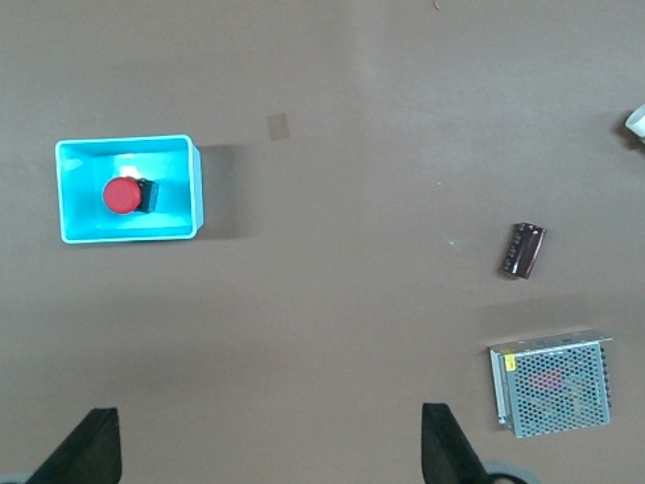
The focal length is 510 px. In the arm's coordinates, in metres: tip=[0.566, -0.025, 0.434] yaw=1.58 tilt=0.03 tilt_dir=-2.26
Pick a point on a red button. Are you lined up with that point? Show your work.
Red button: at (122, 193)
Going straight down, the gripper lands at: (308, 252)
Error right in the picture ≈ -0.188 m
Error up in the picture ≈ 0.074 m
Picture right, in the arm's axes = (cos(yaw), sin(yaw)) = (cos(1.58), sin(1.58)) = (-0.009, 1.000)
Picture up, in the arm's axes = (-sin(yaw), cos(yaw)) = (-1.000, -0.009)
Move = error right × picture right + error up × picture up = -0.188 × (-0.009, 1.000) + 0.074 × (-1.000, -0.009) = (-0.072, -0.189) m
Target = tip + move = (0.566, -0.025) + (-0.072, -0.189) = (0.494, -0.214) m
Length of the move = √((-0.072)² + (-0.189)²) = 0.202 m
Lined up (within 0.02 m)? 0.202 ≥ 0.02, so no
